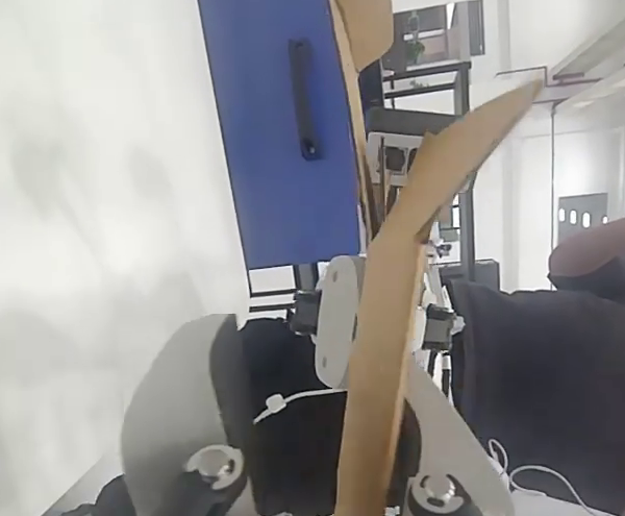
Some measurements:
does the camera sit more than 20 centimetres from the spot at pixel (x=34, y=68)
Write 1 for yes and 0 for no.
1

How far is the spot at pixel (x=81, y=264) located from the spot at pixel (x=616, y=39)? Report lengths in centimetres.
850.4 centimetres

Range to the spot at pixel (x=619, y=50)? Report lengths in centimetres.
737.5 centimetres

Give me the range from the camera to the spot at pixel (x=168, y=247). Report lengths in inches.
19.1 inches

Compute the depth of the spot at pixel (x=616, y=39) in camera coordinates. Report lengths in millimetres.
7119 millimetres

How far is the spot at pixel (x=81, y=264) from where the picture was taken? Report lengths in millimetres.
358 millimetres

